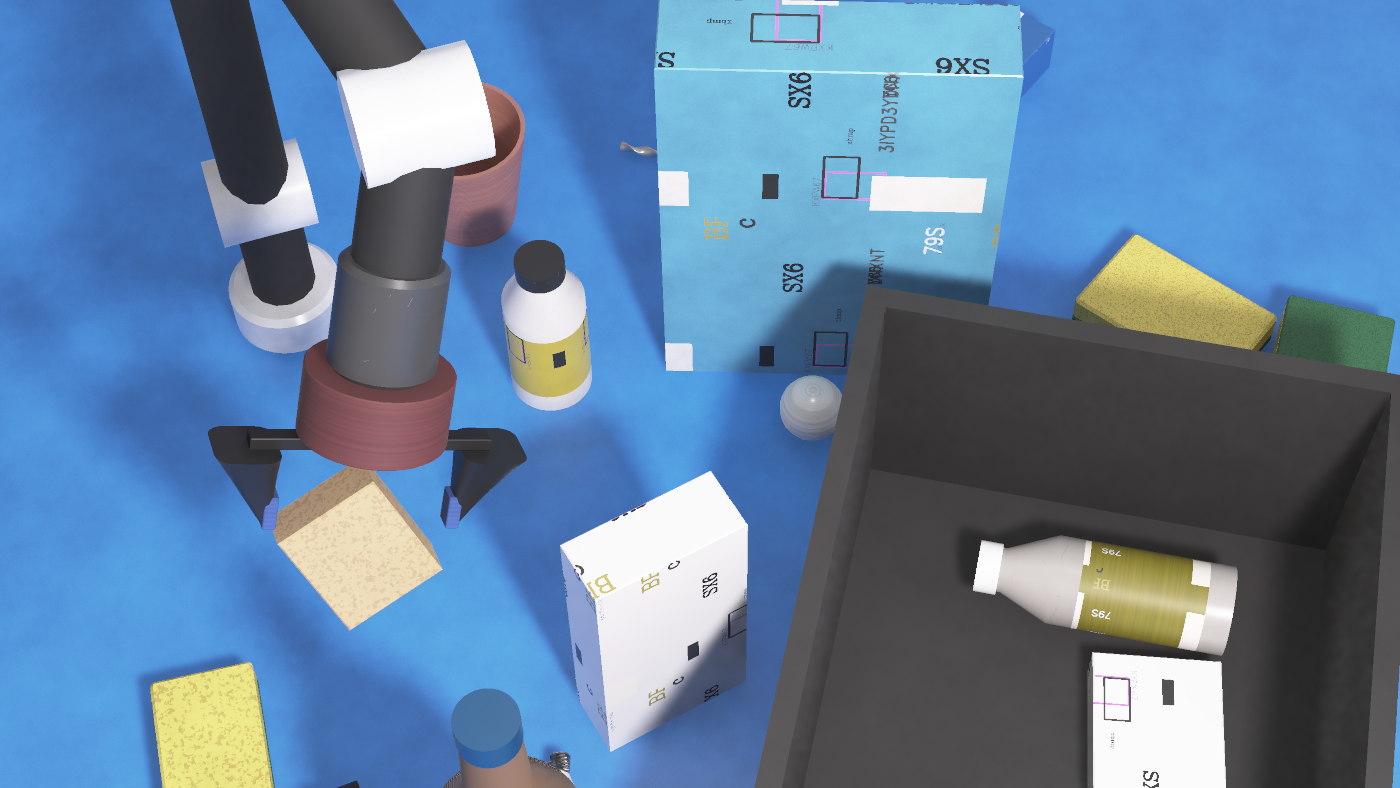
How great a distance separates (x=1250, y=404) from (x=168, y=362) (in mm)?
668

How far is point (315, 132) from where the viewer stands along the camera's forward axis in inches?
62.42

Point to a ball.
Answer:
[810, 407]

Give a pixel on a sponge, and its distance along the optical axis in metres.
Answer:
(1171, 300), 1.469 metres

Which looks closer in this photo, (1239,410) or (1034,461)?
(1239,410)

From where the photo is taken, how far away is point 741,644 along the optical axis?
4.295 ft

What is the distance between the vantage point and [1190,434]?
4.344 ft

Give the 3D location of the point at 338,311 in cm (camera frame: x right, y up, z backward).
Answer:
(-16.3, 3.7, -105.5)

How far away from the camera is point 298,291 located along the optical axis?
145.6cm

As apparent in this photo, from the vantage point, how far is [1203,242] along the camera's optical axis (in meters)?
1.52

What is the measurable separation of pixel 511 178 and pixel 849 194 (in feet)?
0.86

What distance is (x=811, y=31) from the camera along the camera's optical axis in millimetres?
1252

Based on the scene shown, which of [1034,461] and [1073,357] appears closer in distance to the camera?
[1073,357]

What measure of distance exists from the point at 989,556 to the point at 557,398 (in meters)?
0.29

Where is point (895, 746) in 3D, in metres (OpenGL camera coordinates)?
(0.111, -0.199, -1.323)

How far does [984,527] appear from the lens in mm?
1402

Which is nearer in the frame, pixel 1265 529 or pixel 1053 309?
pixel 1265 529

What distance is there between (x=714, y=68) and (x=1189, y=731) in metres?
0.45

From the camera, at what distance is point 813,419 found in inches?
55.62
